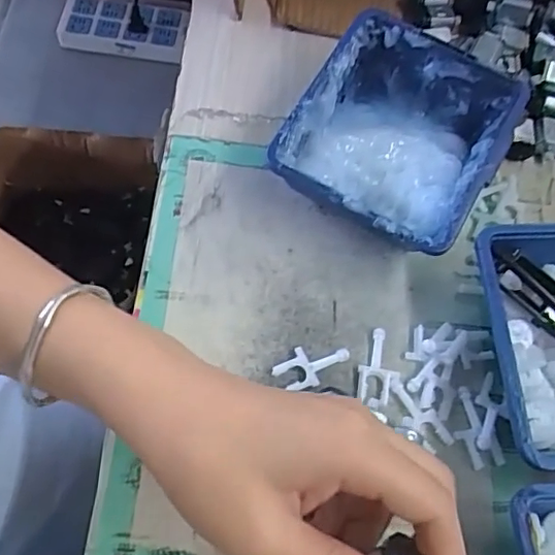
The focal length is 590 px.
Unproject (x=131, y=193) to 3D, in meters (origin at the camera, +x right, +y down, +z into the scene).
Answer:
(-0.191, -0.110, 0.776)

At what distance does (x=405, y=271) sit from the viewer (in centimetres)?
34.2

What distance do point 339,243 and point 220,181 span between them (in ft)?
0.265

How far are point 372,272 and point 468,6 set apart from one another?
0.736 ft

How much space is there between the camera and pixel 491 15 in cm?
41.6

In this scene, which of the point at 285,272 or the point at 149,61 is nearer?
the point at 285,272

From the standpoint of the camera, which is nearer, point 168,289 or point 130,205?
point 168,289

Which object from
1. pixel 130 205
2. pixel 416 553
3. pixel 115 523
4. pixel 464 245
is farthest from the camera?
pixel 130 205

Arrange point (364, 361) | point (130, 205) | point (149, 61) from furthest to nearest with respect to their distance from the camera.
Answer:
1. point (149, 61)
2. point (130, 205)
3. point (364, 361)

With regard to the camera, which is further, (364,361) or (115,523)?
(364,361)

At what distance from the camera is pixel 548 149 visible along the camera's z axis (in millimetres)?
389

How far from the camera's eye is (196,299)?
31.9 centimetres

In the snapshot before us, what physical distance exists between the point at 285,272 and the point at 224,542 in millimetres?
166

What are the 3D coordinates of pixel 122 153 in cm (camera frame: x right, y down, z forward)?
(-18.9, -15.1, 72.4)

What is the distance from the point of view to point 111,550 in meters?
0.259

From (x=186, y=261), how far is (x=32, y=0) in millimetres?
783

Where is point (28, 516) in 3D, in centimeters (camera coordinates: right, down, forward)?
(-14.6, 14.0, 34.7)

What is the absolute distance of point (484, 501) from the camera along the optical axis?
28.7cm

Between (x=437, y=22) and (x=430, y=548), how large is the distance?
351mm

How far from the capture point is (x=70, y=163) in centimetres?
73.5

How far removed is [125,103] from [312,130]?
713mm

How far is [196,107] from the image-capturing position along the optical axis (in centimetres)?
37.9

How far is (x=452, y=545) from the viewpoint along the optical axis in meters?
0.197
